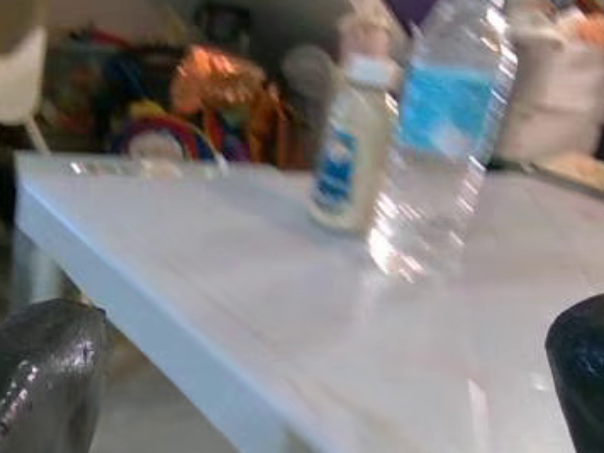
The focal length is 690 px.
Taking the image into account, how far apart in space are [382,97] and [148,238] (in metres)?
0.206

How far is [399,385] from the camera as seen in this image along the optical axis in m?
0.338

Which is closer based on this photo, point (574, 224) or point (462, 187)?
point (462, 187)

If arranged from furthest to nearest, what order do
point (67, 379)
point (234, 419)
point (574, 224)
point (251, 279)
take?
point (574, 224), point (251, 279), point (234, 419), point (67, 379)

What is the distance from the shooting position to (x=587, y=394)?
9.0 centimetres

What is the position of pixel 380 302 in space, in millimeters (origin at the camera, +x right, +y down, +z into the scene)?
(49, 49, 437)

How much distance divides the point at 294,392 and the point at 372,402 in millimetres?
37

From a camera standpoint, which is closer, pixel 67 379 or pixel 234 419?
pixel 67 379

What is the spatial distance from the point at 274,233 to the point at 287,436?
0.841 feet

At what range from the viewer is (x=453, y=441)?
0.976 ft

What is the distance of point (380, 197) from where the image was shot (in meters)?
0.500

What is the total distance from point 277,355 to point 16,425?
0.278 m

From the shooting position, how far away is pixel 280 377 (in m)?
0.322

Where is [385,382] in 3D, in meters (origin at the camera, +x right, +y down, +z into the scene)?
(0.041, 0.077, 0.337)

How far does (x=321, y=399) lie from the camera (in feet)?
1.019

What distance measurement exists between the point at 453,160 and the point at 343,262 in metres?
0.104

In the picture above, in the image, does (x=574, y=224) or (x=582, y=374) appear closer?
(x=582, y=374)

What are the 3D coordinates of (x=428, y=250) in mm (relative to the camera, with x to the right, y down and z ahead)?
(87, 17, 487)

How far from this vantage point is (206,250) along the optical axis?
470mm

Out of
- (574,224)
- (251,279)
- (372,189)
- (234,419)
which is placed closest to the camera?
(234,419)

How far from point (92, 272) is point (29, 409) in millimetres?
380

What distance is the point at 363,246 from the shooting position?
0.538 metres

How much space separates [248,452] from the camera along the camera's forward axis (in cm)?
30.3
